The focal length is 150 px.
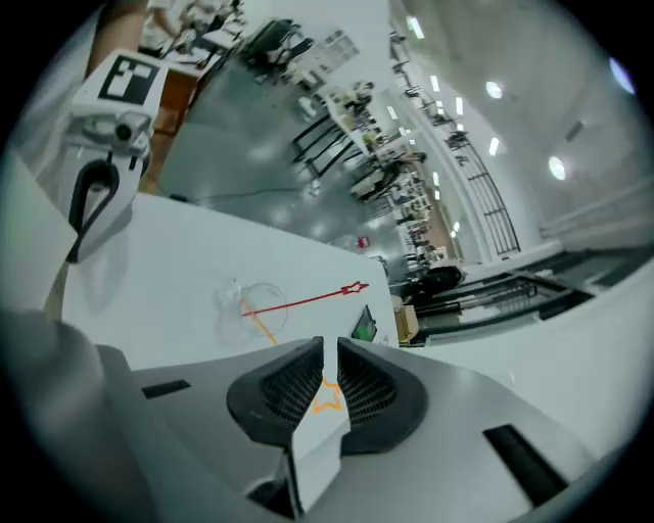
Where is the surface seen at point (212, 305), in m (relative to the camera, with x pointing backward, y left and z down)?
(-0.231, 0.210, 0.080)

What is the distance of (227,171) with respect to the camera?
41.48 inches

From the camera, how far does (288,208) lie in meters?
1.497

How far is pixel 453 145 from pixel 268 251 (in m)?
5.866

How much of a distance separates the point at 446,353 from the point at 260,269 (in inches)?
37.89

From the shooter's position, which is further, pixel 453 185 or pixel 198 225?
pixel 453 185

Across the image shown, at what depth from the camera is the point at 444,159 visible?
341.0 centimetres

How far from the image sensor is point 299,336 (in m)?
0.354

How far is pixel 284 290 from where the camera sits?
14.17 inches

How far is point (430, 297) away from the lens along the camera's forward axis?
3.037m

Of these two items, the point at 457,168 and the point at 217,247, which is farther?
the point at 457,168

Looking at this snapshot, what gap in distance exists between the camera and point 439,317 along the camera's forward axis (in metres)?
2.022

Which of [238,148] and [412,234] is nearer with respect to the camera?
[238,148]

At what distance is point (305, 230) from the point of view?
1.601 metres

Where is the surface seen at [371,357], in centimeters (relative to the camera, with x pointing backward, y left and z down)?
(-7.6, -2.3, 5.3)

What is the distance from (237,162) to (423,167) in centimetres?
509.3

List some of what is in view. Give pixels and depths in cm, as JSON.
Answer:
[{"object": "orange star", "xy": [325, 399], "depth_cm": 34.4}]

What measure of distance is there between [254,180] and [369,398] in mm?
1619
